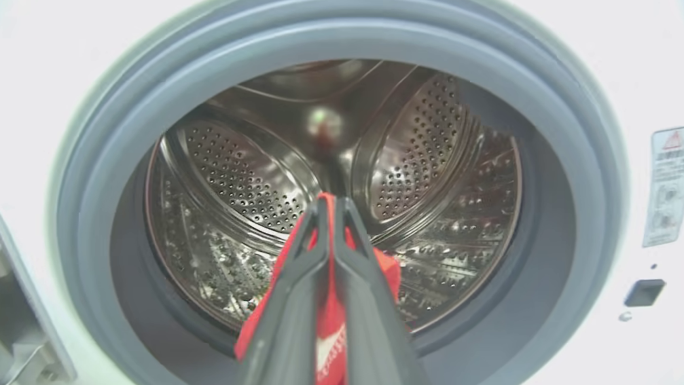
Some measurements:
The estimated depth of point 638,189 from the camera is 18.5cm.
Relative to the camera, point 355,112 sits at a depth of 54.2cm.
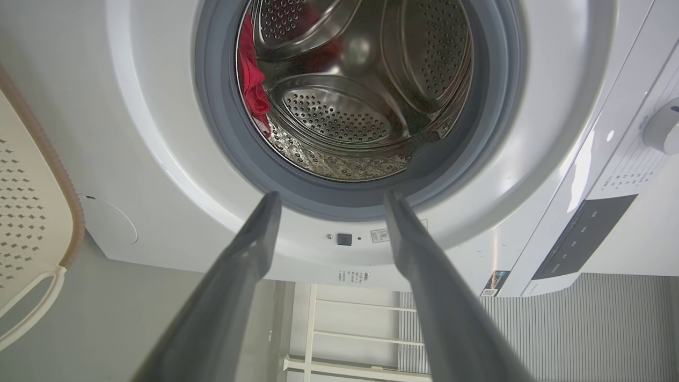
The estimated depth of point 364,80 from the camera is 63.1cm.
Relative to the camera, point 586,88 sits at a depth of 24.0cm.
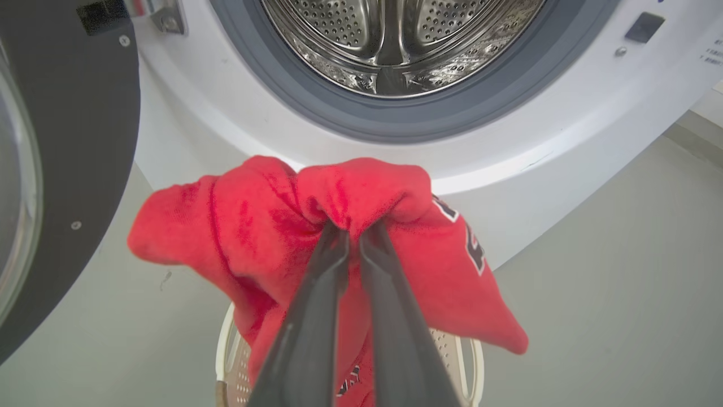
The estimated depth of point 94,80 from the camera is 19.3cm.
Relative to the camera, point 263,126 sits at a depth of 32.9cm.
